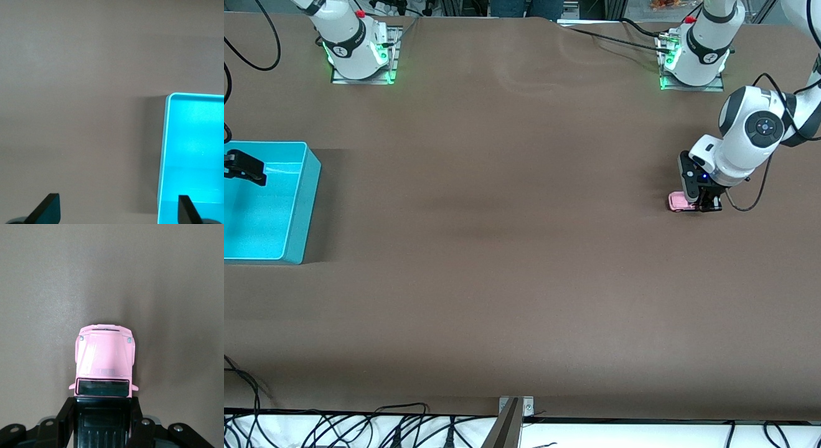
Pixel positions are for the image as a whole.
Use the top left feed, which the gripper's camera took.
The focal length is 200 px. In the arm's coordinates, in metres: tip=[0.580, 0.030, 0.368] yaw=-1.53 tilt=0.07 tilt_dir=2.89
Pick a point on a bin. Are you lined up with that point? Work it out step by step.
Bin: at (216, 155)
Where the gripper would land: (130, 125)
Gap right in the picture ≈ 0.220 m
Gap up in the picture ≈ -0.084 m
Picture right, in the arm's axes = (cos(yaw), sin(yaw)) = (cos(-1.53), sin(-1.53)) = (0.041, -0.999)
Picture up, in the arm's axes = (-sin(yaw), cos(yaw)) = (0.999, 0.041)
Move = gap right * picture right + gap up * picture up = 0.220 * (0.041, -0.999) + (-0.084) * (0.999, 0.041) = (-0.075, -0.223) m
Goal = tip + move = (0.580, 0.030) + (-0.075, -0.223) = (0.505, -0.193) m
Length of the move = sqrt((-0.075)^2 + (-0.223)^2) = 0.235 m
Lined up (within 0.02 m)? 0.235 >= 0.02, so no
